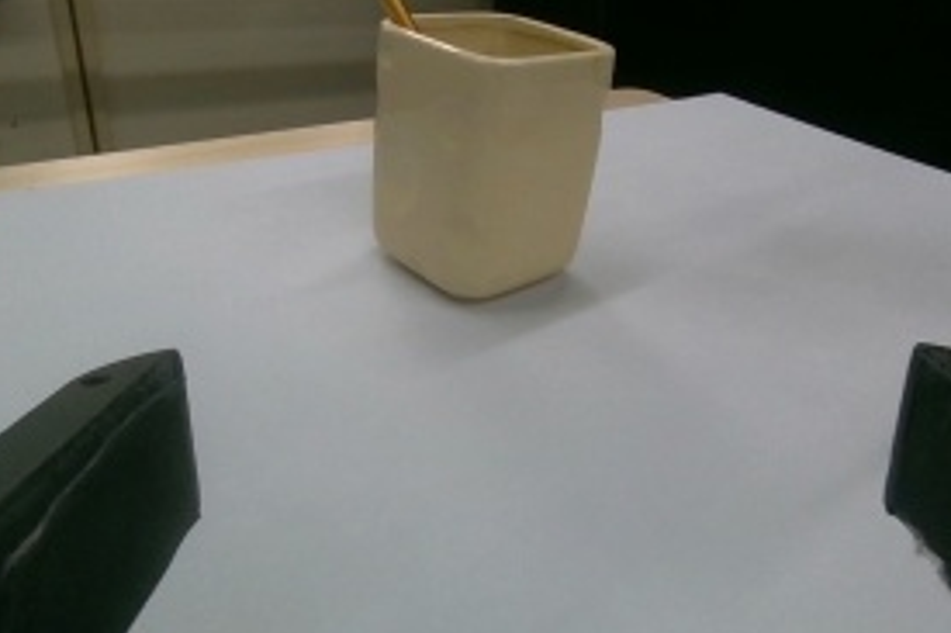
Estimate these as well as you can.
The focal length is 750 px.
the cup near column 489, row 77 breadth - 99 millimetres
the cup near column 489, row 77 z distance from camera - 283 millimetres
